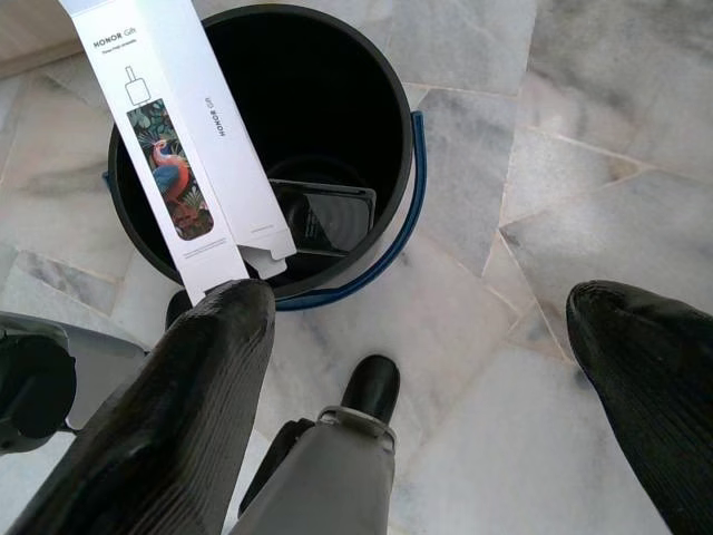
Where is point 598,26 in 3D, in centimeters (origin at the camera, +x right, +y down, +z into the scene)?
(38.4, -36.8, 70.4)

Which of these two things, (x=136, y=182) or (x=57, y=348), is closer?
(x=57, y=348)

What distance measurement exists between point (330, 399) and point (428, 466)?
16.3cm

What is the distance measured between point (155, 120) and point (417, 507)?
0.573 metres

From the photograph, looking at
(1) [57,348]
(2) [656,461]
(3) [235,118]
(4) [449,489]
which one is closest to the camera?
(2) [656,461]

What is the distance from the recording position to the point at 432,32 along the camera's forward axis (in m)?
0.724

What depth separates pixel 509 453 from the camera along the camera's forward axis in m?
0.618

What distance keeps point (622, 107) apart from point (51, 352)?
2.577 feet

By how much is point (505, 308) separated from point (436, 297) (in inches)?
3.91

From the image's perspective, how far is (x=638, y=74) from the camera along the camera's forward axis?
68.9 centimetres

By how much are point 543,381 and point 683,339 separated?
62.3 cm

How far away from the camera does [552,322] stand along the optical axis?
64.0 cm

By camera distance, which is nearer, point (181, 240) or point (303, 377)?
point (181, 240)

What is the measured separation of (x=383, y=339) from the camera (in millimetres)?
656

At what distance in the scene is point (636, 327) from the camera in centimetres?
7.4

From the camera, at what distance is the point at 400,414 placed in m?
0.638

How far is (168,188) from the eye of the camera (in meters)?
0.410

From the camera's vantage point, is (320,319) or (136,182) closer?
(136,182)

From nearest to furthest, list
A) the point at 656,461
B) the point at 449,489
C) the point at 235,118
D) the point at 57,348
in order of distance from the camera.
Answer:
the point at 656,461 → the point at 57,348 → the point at 235,118 → the point at 449,489

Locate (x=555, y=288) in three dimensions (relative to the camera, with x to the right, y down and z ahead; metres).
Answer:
(0.291, 0.037, 0.648)

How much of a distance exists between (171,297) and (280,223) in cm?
34.8

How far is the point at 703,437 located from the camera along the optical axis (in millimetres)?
62

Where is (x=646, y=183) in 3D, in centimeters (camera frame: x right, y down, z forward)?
(43.3, -11.6, 66.4)
